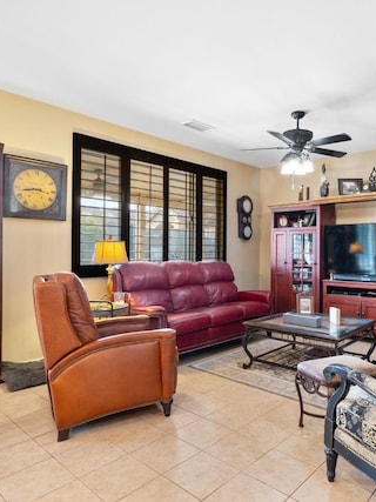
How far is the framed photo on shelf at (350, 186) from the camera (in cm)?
546.9
